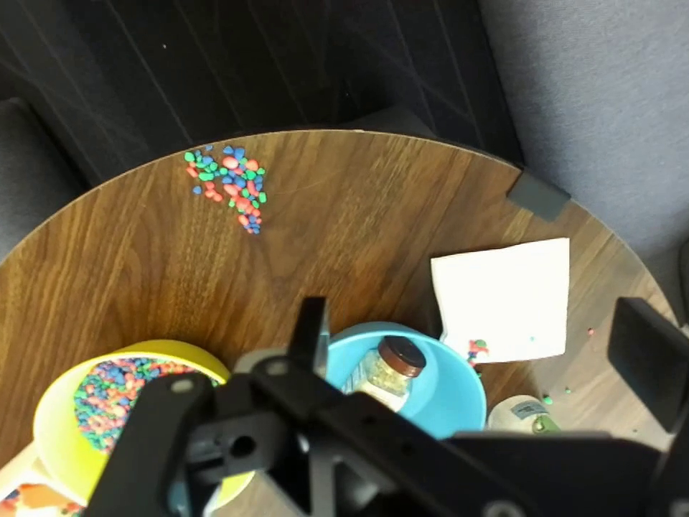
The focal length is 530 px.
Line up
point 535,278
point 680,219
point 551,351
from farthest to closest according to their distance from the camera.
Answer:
point 680,219 → point 551,351 → point 535,278

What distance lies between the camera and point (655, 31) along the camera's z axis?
96.5 centimetres

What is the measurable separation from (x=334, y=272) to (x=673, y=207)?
39.80 inches

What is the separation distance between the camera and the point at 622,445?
9.2cm

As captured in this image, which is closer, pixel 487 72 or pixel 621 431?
pixel 621 431

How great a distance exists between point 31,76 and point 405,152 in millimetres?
1316

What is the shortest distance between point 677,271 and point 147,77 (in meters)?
1.388

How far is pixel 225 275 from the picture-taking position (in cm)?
45.1

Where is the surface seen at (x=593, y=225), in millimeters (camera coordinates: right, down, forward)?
(214, -28, 444)

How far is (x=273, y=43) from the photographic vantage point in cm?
134.4

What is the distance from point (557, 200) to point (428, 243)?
0.112 metres

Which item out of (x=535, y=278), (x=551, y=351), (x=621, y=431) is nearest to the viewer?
(x=535, y=278)

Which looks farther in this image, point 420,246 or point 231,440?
point 420,246

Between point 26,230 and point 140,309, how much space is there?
2.913 ft

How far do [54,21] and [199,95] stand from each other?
0.365 metres

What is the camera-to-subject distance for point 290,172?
0.415 m

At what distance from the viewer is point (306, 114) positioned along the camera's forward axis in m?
1.413

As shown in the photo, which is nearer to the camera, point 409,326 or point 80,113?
point 409,326

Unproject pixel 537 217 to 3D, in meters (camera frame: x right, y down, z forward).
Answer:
(0.164, -0.035, 0.439)

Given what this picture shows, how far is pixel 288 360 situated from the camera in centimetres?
11.9

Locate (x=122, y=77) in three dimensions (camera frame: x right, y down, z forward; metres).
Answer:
(-0.563, -0.459, 1.370)

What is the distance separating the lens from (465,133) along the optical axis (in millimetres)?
1442

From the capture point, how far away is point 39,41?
1.334 m
